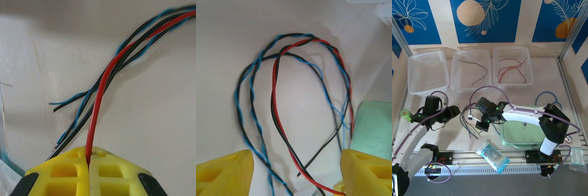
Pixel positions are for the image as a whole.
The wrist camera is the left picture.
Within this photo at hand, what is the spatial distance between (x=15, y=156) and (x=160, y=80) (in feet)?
0.573

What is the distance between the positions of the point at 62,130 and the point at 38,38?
0.111m

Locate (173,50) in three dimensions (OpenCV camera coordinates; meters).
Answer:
(0.073, -0.046, 0.160)

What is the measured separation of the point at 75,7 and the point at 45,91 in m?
0.102

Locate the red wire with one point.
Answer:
[97, 110]

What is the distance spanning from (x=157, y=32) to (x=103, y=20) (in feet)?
0.187

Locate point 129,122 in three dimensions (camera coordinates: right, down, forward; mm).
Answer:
(31, 24, 160)

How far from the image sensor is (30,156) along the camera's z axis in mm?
172

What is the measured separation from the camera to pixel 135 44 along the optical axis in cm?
15.7

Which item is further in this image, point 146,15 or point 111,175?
point 146,15

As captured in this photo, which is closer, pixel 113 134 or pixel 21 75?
pixel 113 134

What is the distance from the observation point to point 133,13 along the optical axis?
0.169 metres

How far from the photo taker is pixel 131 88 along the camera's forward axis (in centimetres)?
16.3

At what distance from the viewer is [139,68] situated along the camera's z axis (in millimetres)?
163

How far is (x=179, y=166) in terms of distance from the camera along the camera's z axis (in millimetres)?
150

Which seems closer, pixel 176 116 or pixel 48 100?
pixel 176 116

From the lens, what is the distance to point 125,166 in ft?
0.230

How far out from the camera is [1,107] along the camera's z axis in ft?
0.596
